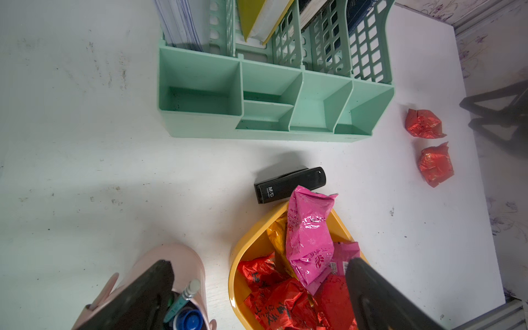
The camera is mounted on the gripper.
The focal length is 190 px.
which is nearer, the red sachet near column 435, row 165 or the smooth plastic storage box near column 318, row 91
For the red sachet near column 435, row 165 versus the smooth plastic storage box near column 318, row 91, closer to the camera is the smooth plastic storage box.
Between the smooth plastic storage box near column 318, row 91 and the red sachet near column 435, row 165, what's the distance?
The actual distance between the smooth plastic storage box near column 318, row 91 and the red sachet near column 435, row 165 is close to 31.5 cm.
